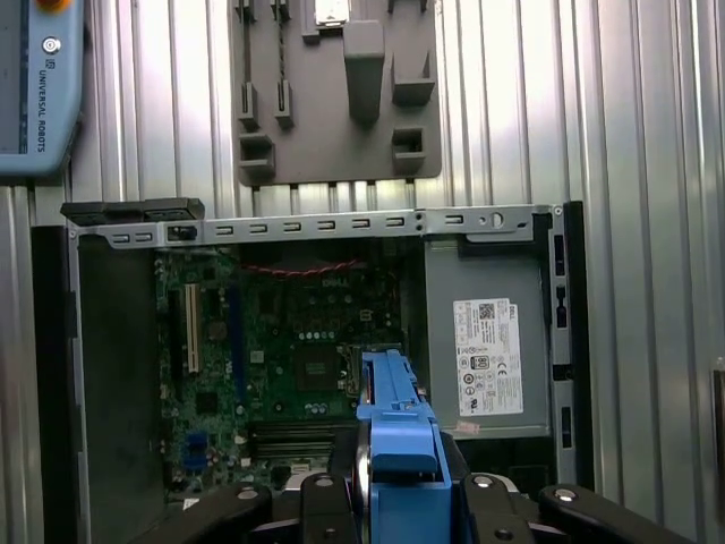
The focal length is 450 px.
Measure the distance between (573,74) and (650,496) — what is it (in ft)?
1.455

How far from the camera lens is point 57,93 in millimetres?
431

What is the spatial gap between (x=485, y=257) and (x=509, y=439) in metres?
0.124

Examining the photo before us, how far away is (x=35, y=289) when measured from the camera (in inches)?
11.37

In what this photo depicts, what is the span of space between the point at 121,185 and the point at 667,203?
1.863 feet

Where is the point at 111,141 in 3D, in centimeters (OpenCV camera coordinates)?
(-26.4, -14.4, 46.7)

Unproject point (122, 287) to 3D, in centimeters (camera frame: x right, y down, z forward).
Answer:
(-20.0, 0.8, 37.2)

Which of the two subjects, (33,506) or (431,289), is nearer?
(431,289)

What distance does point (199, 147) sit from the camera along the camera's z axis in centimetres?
46.5

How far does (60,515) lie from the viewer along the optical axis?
289 millimetres

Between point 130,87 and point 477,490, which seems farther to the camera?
point 130,87

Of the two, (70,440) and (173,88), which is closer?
(70,440)

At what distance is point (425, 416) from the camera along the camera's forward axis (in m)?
0.144

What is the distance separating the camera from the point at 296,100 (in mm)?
454

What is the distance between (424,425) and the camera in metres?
0.132

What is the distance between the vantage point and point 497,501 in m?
0.101

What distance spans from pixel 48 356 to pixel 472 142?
40.9 cm

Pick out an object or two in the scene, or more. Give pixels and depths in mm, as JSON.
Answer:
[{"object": "grey power supply", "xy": [487, 341], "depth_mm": 299}, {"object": "teach pendant", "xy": [34, 113], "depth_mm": 431}, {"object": "grey fixture plate", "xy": [330, 159], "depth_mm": 456}]
